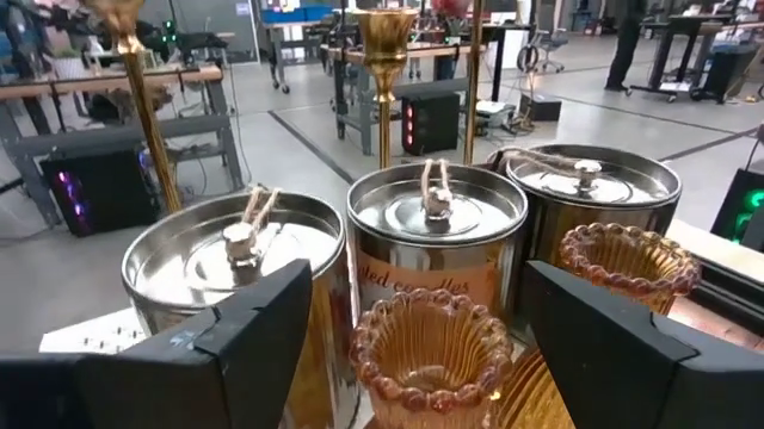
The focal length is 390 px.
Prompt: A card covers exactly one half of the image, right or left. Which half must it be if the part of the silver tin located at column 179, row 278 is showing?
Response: right

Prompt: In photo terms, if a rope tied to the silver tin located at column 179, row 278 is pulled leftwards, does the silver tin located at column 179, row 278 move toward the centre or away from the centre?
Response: away from the centre

